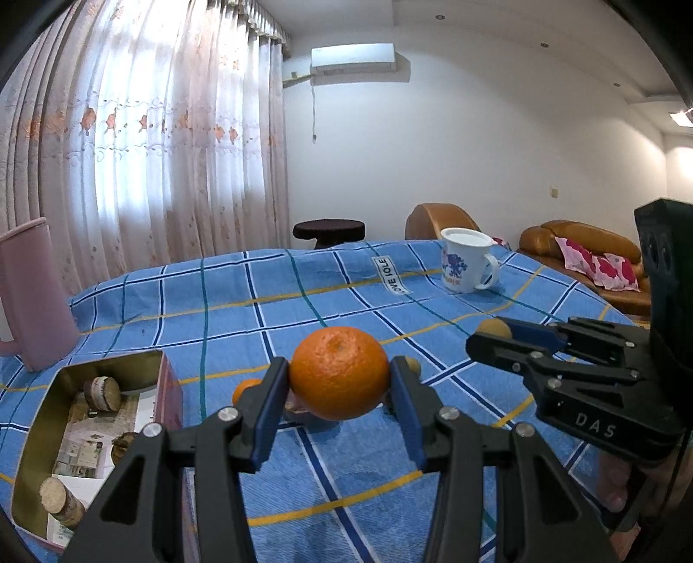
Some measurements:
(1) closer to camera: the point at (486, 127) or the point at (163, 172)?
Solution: point at (163, 172)
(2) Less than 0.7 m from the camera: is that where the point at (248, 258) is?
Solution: Yes.
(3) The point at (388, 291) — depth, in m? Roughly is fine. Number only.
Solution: 0.44
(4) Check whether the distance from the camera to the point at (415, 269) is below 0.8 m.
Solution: Yes.
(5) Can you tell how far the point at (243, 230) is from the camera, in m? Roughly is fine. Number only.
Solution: 1.85
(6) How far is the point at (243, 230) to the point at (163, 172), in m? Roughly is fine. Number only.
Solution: 0.86
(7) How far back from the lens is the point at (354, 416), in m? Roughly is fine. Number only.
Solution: 0.11
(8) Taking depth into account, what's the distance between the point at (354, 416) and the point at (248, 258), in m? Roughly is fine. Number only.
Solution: 0.38
